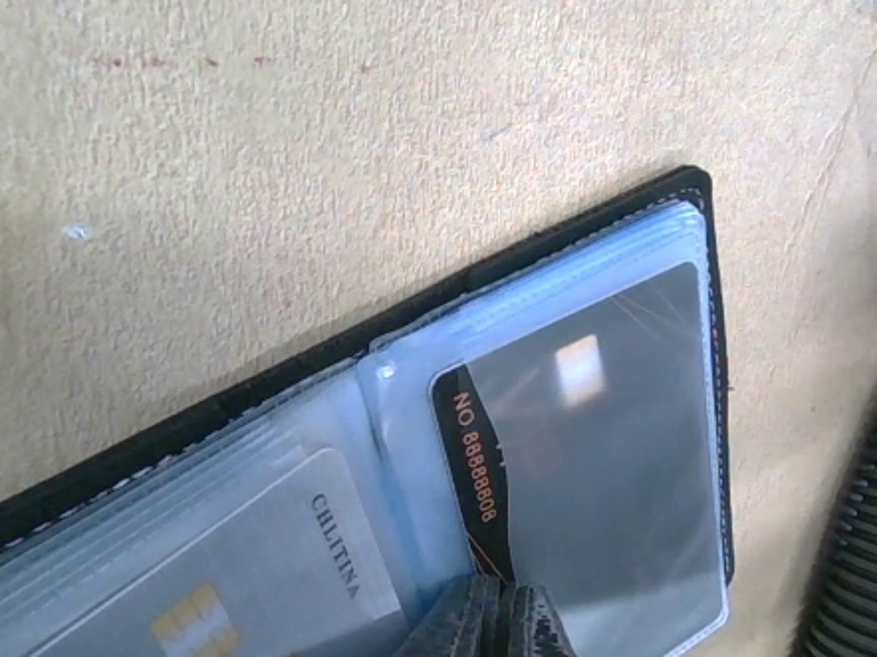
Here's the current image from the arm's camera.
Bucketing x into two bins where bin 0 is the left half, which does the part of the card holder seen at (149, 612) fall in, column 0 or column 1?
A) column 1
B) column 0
B) column 0
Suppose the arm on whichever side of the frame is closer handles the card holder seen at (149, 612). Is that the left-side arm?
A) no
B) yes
B) yes
